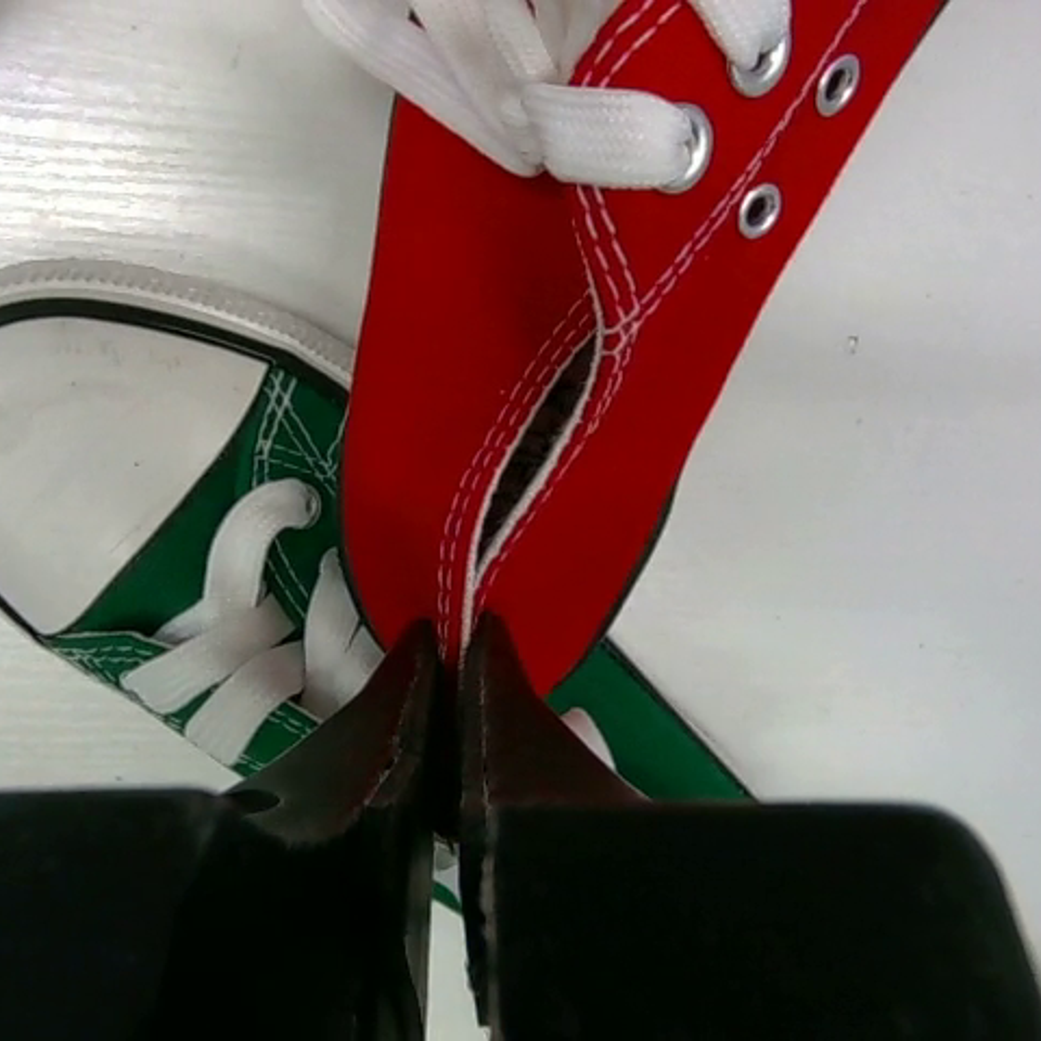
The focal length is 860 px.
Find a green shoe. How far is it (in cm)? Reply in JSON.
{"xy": [116, 434], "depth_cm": 15.7}
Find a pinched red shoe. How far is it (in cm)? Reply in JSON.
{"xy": [610, 172], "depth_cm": 11.9}
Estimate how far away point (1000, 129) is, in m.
0.210
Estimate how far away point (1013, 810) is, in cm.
28.4
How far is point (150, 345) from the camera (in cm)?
15.8
